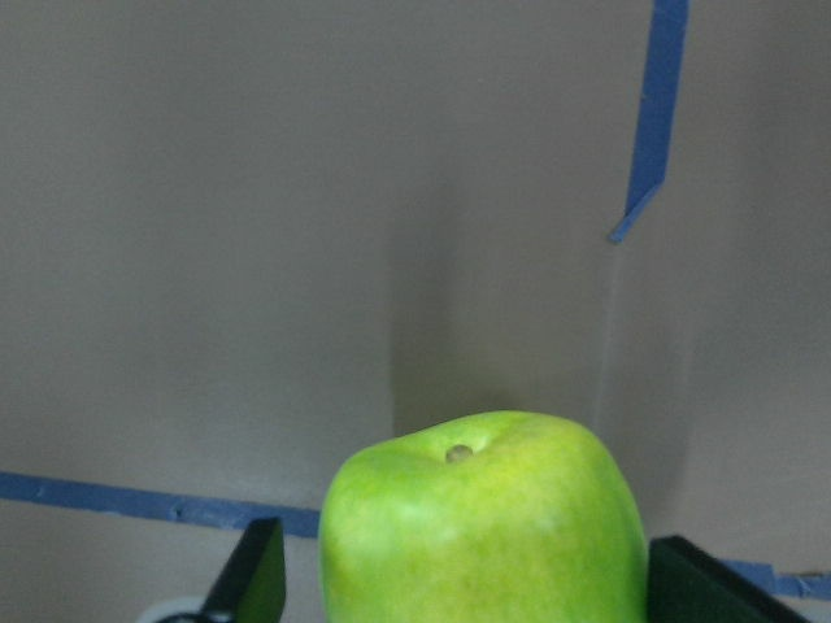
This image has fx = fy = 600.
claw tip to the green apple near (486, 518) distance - 3 centimeters
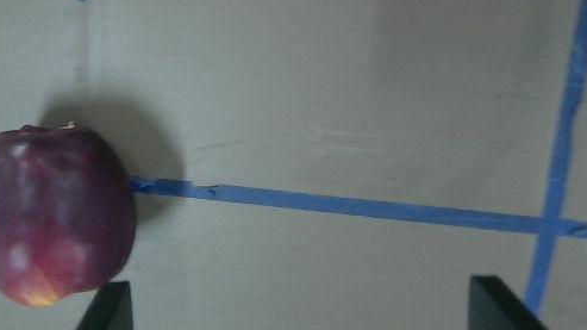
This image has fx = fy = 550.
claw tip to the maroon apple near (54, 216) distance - 14 centimeters
